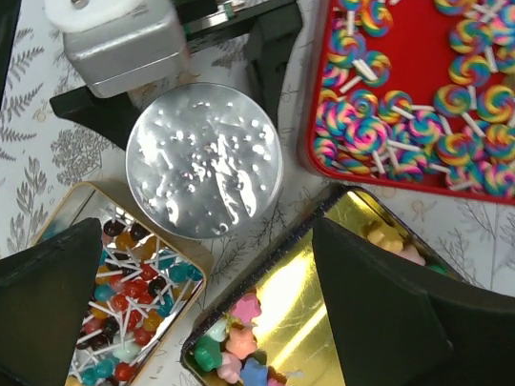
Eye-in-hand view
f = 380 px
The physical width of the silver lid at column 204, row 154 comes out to 82 millimeters.
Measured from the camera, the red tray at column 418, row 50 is 276 millimeters away.
